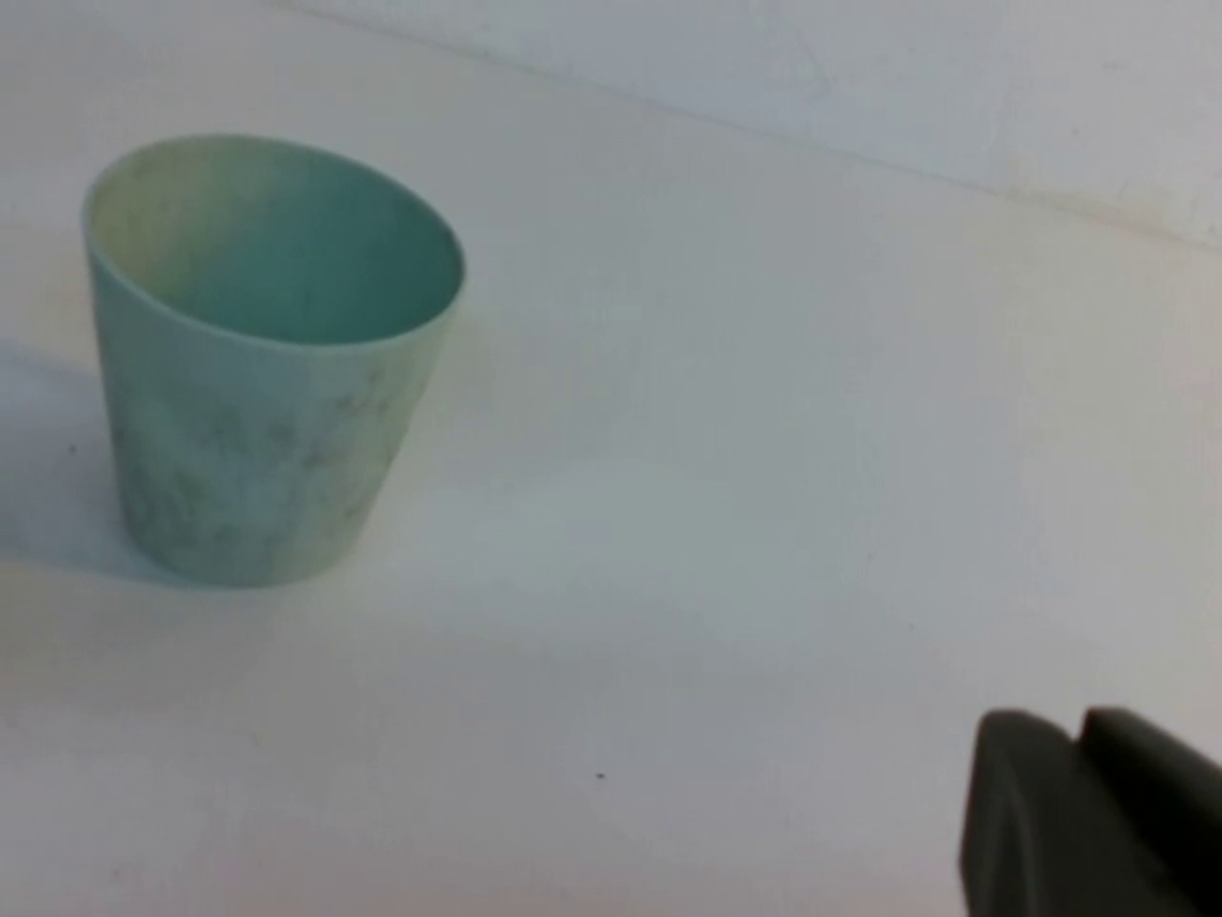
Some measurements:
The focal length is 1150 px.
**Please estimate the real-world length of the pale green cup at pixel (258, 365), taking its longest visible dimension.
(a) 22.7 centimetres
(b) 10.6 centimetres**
(b) 10.6 centimetres

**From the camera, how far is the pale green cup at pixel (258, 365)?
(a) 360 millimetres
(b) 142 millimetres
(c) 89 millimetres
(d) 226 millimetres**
(d) 226 millimetres

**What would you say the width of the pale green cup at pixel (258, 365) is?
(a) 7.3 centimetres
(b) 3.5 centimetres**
(a) 7.3 centimetres

